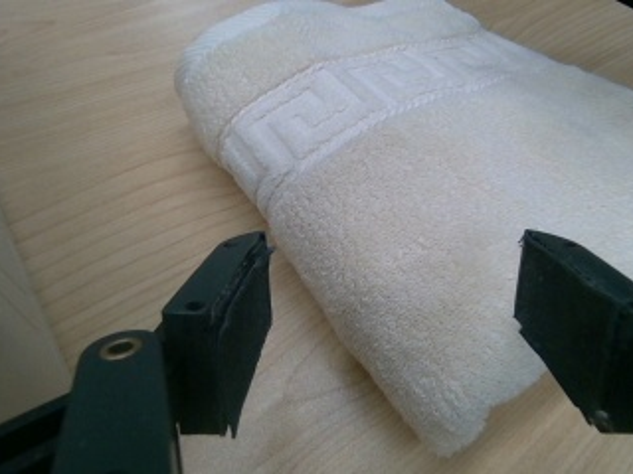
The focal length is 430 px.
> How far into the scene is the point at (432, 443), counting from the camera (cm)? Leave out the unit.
12.0
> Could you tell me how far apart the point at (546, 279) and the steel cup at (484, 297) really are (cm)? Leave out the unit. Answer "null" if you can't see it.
null
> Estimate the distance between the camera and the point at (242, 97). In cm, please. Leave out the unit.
17.6
